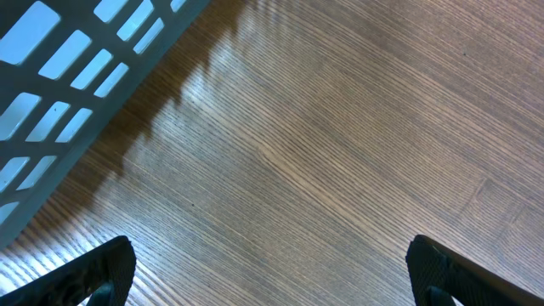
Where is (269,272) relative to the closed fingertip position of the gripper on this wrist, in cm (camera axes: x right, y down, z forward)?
(-0.2, 5.9, 12.0)

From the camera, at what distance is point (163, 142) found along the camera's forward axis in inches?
8.73

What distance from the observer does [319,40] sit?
0.23 m

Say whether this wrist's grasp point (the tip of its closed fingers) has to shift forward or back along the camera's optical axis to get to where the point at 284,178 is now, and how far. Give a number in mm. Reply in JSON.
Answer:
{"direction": "forward", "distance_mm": 126}

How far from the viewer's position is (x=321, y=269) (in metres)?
0.22

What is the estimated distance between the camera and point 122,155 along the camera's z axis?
22.0 cm

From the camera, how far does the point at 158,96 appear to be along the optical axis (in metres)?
0.22

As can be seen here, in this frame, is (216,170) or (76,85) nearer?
(76,85)

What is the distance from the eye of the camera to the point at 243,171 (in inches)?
8.71

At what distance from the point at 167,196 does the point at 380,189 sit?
170 mm

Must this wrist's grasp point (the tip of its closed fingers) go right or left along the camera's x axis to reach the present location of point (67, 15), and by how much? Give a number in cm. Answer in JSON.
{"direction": "left", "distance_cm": 8.5}

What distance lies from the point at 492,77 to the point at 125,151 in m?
0.31

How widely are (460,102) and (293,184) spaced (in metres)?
0.15

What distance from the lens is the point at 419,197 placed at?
0.22 metres

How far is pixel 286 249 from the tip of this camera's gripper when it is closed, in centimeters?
12.9

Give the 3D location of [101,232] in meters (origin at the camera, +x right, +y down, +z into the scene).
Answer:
(-0.135, 0.062, 0.216)

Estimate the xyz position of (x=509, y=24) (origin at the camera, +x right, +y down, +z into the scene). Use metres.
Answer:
(0.202, -0.111, 0.234)

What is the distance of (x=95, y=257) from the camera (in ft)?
0.25

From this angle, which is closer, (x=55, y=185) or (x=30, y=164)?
(x=30, y=164)

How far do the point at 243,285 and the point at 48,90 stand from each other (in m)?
0.18

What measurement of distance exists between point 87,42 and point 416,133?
0.766 feet

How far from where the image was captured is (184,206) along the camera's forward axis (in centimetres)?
21.8

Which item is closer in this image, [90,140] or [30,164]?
[30,164]

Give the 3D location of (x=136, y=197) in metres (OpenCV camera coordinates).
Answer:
(-0.109, 0.035, 0.218)

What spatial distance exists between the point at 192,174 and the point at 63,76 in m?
0.11
